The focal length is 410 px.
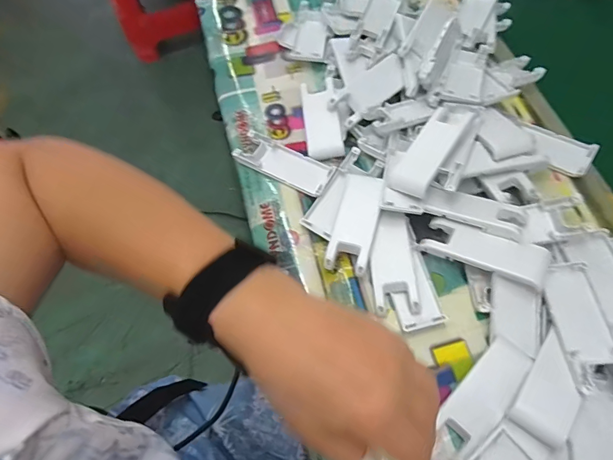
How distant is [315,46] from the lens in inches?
19.56

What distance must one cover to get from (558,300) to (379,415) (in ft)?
0.75

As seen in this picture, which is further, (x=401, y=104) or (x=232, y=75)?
(x=232, y=75)

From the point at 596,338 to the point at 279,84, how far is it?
15.95 inches

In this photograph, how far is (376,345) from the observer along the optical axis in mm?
220

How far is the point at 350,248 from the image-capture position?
38.1 centimetres

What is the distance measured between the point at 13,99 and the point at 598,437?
5.719 ft

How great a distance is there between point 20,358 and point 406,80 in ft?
1.39

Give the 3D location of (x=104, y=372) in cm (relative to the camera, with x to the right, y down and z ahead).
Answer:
(-54.8, 38.7, 111.6)

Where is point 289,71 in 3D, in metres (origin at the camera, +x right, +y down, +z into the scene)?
(-0.021, -0.193, 0.502)

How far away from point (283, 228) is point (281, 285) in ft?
0.59

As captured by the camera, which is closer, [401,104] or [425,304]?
[425,304]

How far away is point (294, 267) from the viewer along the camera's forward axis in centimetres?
39.6

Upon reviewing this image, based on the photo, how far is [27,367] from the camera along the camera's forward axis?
6.28 inches

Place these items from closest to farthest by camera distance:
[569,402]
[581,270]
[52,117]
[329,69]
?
[569,402]
[581,270]
[329,69]
[52,117]

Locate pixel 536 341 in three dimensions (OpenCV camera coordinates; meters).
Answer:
(0.187, 0.091, 0.334)

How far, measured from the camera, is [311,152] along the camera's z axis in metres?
0.44

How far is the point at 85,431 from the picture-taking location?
0.521ft

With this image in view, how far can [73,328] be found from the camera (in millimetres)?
1138

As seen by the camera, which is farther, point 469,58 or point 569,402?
point 469,58

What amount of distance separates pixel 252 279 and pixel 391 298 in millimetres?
184

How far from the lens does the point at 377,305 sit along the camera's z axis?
0.36 m

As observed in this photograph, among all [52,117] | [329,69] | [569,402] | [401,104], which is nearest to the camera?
[569,402]
